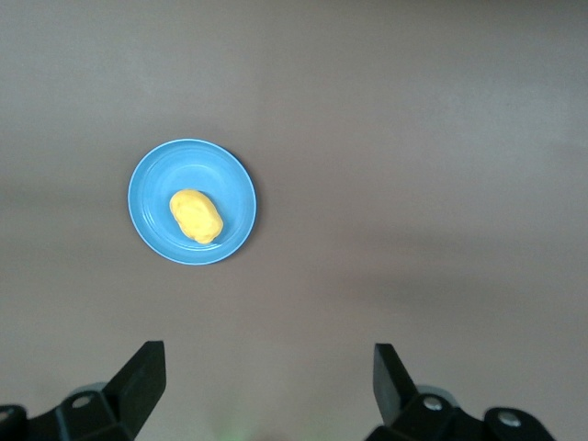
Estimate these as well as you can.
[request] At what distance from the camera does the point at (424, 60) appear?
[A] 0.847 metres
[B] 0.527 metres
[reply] B
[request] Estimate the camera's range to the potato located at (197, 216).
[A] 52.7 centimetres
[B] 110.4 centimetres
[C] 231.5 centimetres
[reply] A
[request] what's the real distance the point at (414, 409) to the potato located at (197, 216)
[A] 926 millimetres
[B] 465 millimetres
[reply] B
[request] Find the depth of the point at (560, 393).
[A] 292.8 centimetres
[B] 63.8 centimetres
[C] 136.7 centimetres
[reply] B
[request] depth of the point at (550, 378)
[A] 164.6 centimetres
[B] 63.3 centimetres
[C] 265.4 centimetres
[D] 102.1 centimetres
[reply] B
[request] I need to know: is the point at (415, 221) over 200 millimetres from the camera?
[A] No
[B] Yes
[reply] B
